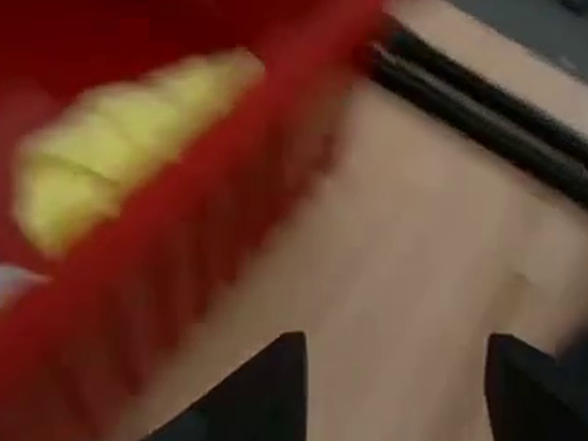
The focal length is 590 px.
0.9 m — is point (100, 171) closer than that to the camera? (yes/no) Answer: Yes.
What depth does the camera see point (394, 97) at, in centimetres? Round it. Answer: 62 cm.
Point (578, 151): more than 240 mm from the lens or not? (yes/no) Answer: Yes.
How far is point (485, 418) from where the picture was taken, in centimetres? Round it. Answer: 42 cm.
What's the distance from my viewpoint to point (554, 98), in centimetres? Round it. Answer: 66 cm.
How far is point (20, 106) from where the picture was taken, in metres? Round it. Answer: 0.50 m.
